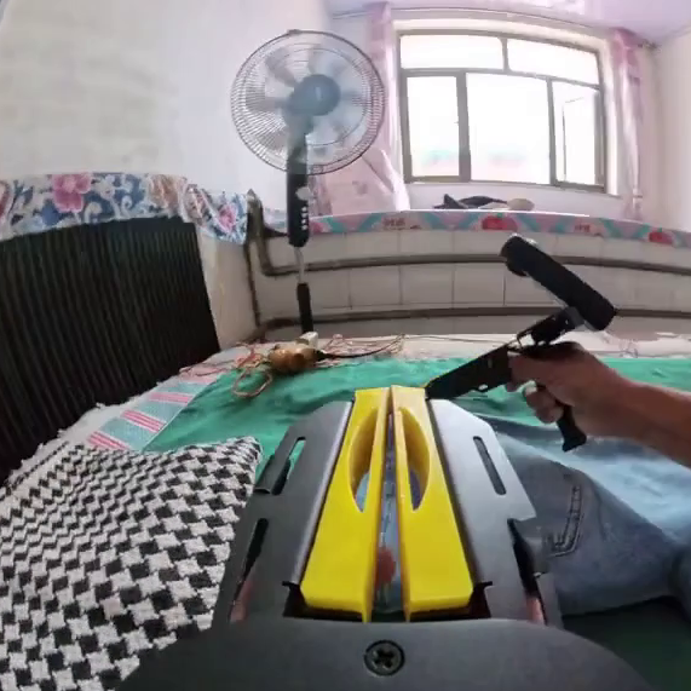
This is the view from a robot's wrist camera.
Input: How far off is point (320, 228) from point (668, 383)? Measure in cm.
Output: about 141.3 centimeters
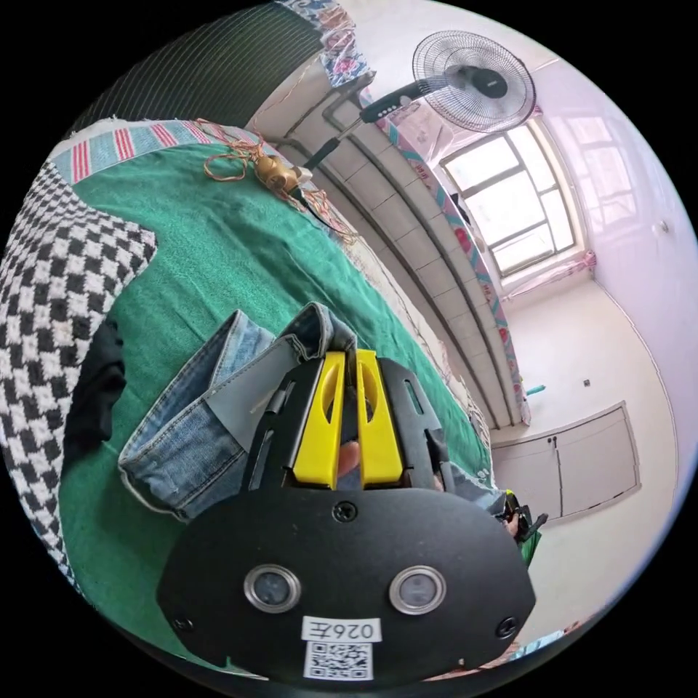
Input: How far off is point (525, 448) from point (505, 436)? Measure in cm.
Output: about 34.0 centimeters
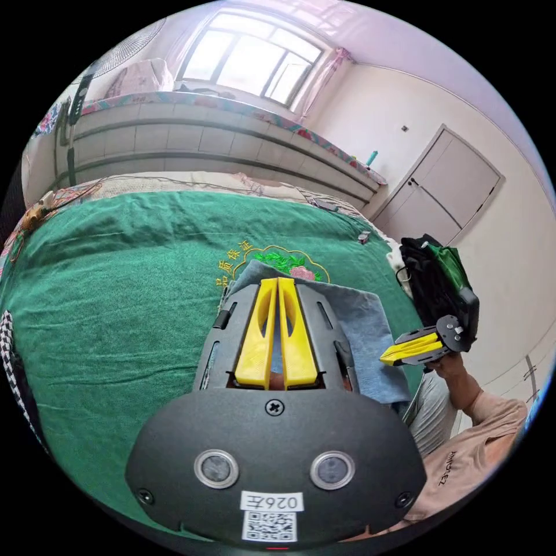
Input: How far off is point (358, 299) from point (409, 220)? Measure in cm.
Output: about 246.7 centimeters
